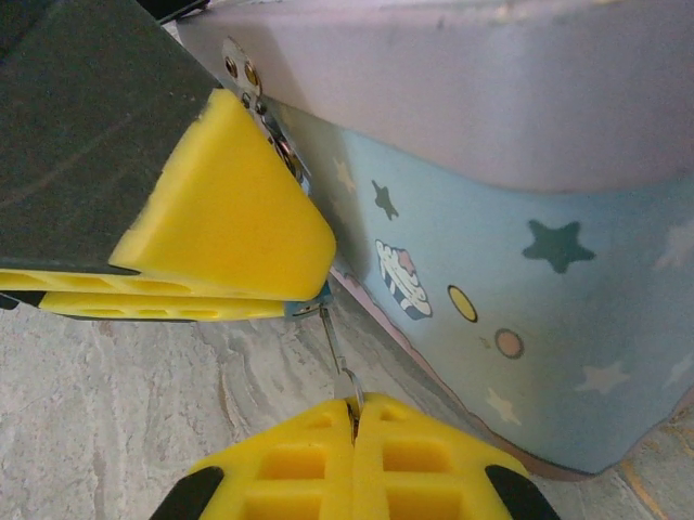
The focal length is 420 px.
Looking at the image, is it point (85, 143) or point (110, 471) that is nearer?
point (85, 143)

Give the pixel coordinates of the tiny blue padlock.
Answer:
(308, 308)

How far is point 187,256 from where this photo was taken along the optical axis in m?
0.069

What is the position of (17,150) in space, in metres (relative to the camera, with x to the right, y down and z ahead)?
(-0.049, -0.016, 0.063)

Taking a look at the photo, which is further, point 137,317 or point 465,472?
point 137,317

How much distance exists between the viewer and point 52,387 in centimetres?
20.1

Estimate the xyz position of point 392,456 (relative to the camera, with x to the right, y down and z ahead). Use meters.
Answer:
(0.007, 0.034, 0.072)

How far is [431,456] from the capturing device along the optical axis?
0.234 ft

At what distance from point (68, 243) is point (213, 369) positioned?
0.122 metres

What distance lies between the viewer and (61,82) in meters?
0.065

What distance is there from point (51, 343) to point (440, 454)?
0.229 m

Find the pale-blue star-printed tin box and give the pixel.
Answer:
(521, 303)

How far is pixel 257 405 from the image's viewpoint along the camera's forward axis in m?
0.156

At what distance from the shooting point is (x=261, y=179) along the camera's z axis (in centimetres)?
7.7

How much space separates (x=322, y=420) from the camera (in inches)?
3.21

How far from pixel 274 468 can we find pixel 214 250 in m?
0.039

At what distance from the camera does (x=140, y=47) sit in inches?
2.74

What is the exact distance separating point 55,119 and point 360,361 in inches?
4.58
